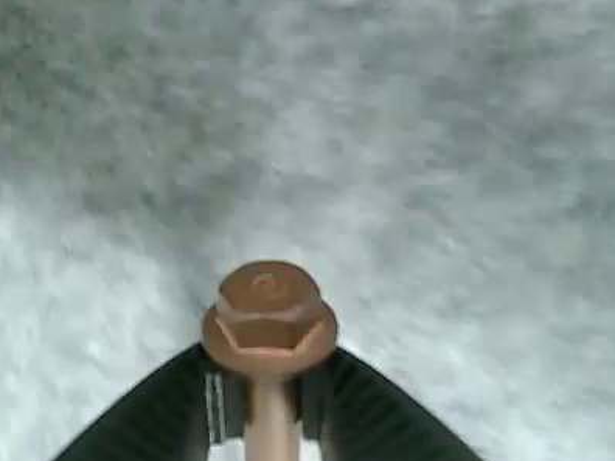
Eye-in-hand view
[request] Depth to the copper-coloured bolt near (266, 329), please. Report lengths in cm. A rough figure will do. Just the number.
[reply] 11
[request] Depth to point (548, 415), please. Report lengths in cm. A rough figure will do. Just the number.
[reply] 19
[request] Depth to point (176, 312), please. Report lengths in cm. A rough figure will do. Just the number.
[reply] 16
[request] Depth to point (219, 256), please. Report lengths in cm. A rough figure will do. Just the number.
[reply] 15
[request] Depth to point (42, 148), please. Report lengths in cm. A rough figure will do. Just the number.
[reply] 14
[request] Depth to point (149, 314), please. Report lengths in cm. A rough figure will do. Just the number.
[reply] 16
